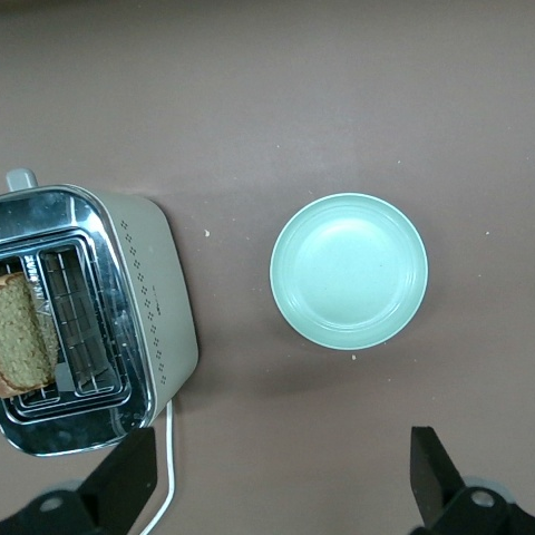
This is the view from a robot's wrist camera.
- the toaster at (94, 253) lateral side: Left
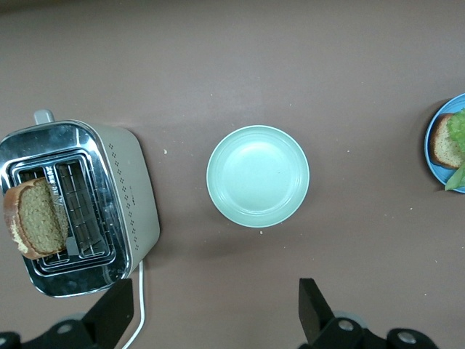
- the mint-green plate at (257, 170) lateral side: Right
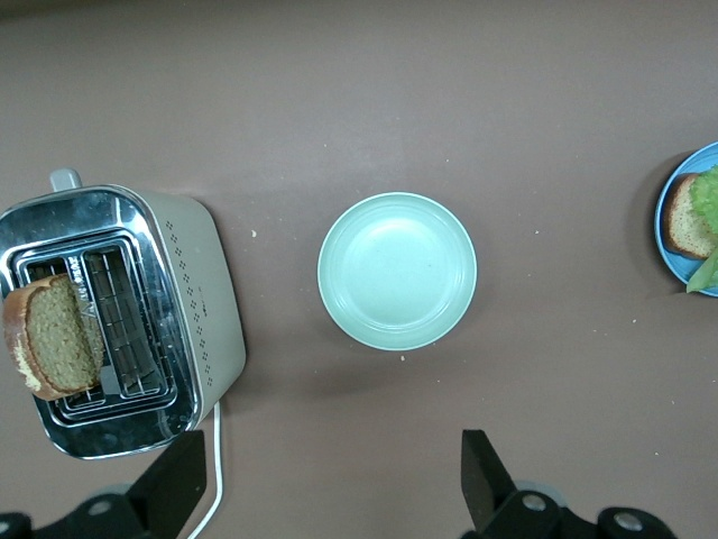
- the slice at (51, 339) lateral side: Left
